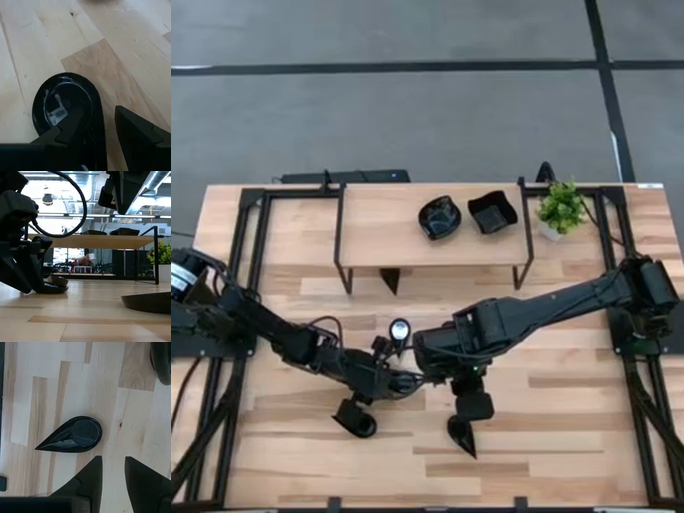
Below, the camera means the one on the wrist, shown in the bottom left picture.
> Are my finger tips less than 20 centimeters off from the teardrop black plate located at (x=71, y=436)? Return JSON.
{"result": true}
